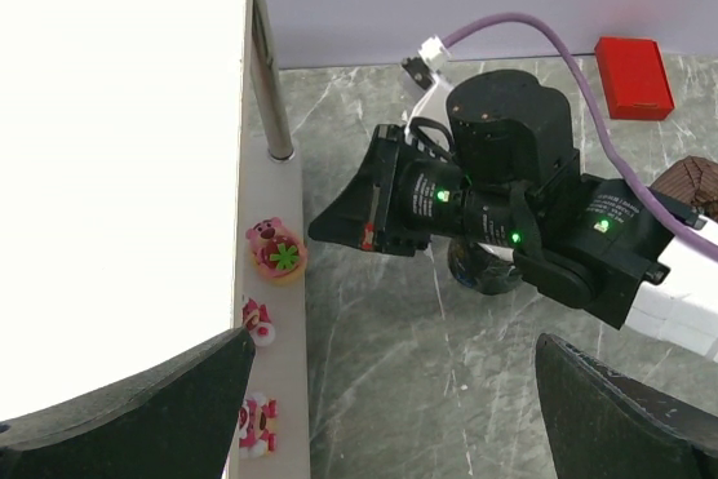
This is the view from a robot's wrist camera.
The breadth of the plastic toy at (276,249) is about 49 millimetres.
The vector from the pink toy at (256,318) to the plastic toy at (276,249) has a length of 76 millimetres.
The pink toy at (256,318) appears at a camera distance of 436 millimetres.
